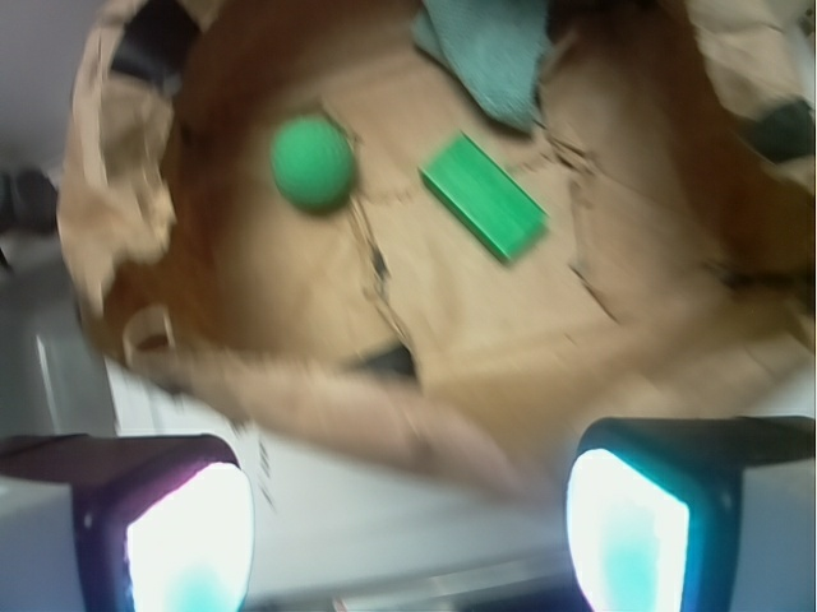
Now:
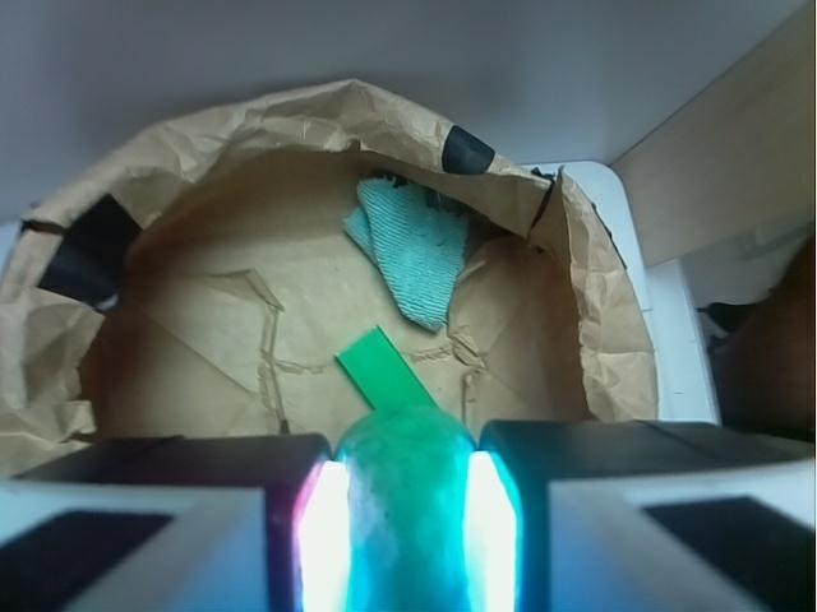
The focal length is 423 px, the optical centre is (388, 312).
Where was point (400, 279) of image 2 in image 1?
[475, 72]
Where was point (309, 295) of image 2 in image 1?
[386, 120]
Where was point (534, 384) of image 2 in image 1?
[661, 178]
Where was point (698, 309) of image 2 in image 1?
out of view
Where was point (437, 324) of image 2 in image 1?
[527, 117]
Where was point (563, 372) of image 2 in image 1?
[697, 155]
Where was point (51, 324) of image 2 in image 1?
[125, 115]
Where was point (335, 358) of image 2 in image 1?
[421, 176]
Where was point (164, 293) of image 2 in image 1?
[247, 145]
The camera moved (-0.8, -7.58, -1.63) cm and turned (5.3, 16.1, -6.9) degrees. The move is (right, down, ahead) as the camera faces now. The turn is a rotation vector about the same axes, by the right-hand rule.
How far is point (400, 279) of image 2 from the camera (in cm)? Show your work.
Match in image 1: (475, 72)
Lens distortion: small
With the camera's turn undone = (475, 72) rotated by (-5.3, -16.1, 6.9) degrees = (378, 131)
Parallax in y = 131 − 279 = -148 px
Pixels from centre = 131 − 312 = -181 px
Depth = (focal length × move down − pixels from centre × move ahead) / parallax = (423 × (-7.58) − (-181) × (-1.63)) / (-148) = (-3206.34 − 295.03) / (-148) = -3501.37 / (-148) = 23.7 cm
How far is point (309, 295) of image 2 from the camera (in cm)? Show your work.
Match in image 1: (386, 120)
Lens distortion: small
With the camera's turn undone = (386, 120) rotated by (-5.3, -16.1, 6.9) degrees = (288, 154)
Parallax in y = 154 − 295 = -141 px
Pixels from centre = 154 − 312 = -158 px
Depth = (focal length × move down − pixels from centre × move ahead) / parallax = (423 × (-7.58) − (-158) × (-1.63)) / (-141) = (-3206.34 − 257.54) / (-141) = -3463.88 / (-141) = 24.6 cm
